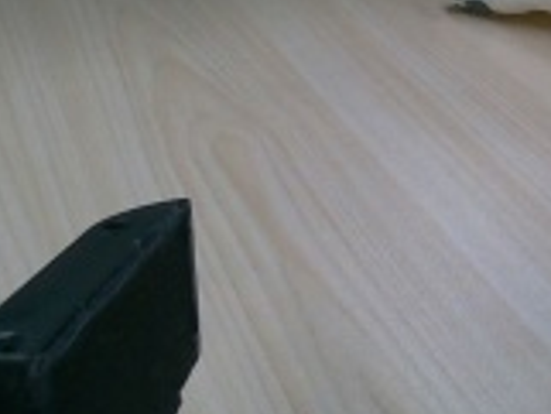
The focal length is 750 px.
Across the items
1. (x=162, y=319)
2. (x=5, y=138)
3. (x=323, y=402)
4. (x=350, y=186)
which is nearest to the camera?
(x=162, y=319)

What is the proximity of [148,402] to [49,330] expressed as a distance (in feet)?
0.066

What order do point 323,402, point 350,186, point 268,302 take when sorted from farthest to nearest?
point 350,186, point 268,302, point 323,402

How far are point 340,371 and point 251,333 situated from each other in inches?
0.94

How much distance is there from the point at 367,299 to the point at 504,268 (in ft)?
0.115

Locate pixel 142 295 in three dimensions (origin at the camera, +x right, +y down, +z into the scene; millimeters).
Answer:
(-14, 10, 85)

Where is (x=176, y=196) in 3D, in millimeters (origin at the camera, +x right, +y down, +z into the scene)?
(-27, -3, 217)

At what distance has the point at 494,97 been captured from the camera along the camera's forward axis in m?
0.227

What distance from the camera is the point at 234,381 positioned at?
171 mm

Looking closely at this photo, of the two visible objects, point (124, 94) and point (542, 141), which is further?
point (124, 94)

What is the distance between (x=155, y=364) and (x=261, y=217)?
4.67 inches

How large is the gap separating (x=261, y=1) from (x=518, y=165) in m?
0.128

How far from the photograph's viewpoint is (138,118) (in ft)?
0.802

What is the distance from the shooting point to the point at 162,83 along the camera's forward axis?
10.06 inches

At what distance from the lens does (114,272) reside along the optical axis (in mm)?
81

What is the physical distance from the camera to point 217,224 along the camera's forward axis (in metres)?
0.206

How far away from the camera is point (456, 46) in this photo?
0.813 feet

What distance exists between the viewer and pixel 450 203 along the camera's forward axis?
7.79 inches

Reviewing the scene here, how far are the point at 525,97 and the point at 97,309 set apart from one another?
0.182 m

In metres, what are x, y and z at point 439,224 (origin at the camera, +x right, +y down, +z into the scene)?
(0.044, 0.005, 0.193)

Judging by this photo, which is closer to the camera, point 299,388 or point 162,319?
point 162,319

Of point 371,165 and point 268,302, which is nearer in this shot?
point 268,302

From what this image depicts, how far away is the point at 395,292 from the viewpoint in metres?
0.181
